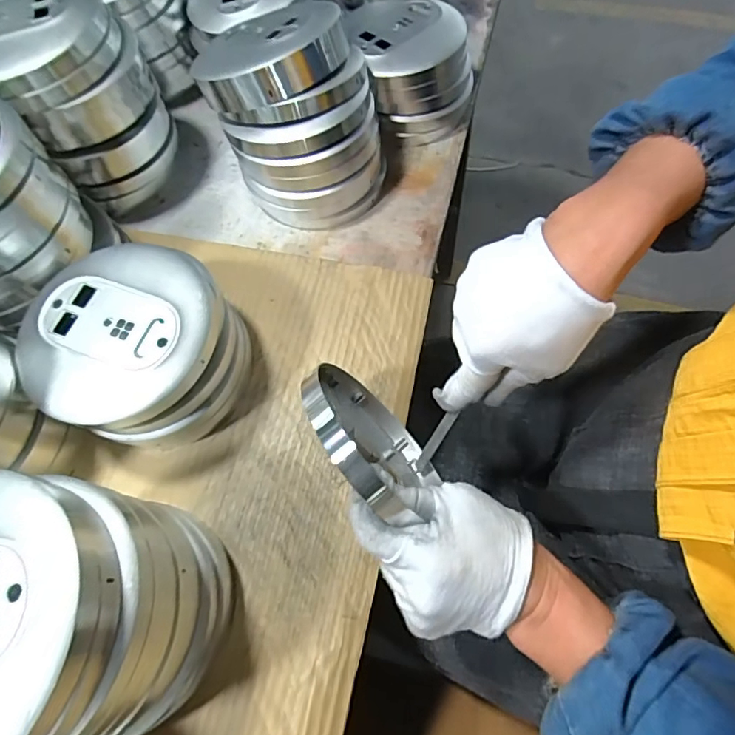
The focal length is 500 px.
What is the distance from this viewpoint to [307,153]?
414mm

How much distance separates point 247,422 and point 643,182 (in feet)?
1.068

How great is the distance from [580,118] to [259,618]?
1634mm

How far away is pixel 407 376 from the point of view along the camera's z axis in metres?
0.429

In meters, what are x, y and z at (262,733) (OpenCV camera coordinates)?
(-0.066, 0.231, 0.342)

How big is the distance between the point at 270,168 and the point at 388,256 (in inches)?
5.16

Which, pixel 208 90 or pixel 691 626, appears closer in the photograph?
pixel 691 626

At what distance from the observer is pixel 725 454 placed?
0.251 metres

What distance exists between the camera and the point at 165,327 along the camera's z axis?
0.344 m

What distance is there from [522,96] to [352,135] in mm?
1261

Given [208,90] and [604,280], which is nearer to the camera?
[604,280]

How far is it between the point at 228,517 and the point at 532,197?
118.7cm

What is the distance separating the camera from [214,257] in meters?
0.476

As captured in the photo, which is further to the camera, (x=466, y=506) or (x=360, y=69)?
(x=360, y=69)

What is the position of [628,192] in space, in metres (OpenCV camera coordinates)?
(0.141, -0.095, 0.260)

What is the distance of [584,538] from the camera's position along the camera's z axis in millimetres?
379

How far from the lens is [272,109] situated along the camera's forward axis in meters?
0.396

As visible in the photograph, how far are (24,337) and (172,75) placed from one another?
14.06 inches

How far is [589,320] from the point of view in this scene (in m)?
0.264

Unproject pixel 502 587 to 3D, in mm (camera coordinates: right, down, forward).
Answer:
(74, 119, 282)

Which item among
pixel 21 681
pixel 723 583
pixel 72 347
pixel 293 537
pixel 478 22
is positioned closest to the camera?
pixel 21 681

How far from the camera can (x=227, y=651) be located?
359mm

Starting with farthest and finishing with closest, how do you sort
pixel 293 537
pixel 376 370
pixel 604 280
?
pixel 376 370
pixel 293 537
pixel 604 280
